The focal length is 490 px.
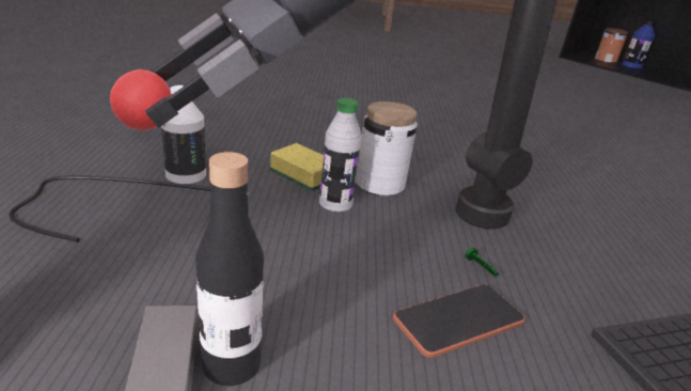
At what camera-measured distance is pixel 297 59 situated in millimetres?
1570

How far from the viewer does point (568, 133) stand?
1.223m

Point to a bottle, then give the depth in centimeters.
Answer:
(341,158), 74.3 centimeters

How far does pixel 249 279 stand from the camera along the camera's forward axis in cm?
42.0

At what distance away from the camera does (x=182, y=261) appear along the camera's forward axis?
24.95 inches

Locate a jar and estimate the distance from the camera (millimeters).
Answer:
[386,147], 799 millimeters

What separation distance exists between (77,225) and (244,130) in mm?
431

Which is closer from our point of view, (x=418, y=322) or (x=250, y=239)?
(x=250, y=239)

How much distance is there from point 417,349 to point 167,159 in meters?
0.503

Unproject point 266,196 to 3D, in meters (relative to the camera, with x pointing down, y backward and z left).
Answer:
(0.001, -0.805, 0.130)

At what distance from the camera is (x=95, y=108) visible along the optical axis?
105.3 cm

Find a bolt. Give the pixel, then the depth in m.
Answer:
(474,256), 0.699 m

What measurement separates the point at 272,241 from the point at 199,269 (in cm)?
27.8

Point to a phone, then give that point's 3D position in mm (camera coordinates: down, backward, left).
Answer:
(457,319), at (147, -587, -131)

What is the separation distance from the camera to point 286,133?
1.044 m

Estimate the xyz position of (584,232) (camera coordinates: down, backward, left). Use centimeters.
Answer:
(6.0, -81.6, -38.2)

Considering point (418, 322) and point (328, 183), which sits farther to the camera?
point (328, 183)

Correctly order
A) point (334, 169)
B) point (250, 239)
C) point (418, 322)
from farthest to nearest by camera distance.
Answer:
1. point (334, 169)
2. point (418, 322)
3. point (250, 239)

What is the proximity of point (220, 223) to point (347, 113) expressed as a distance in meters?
0.370

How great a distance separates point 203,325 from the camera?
0.446 metres

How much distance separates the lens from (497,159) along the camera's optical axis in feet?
2.424
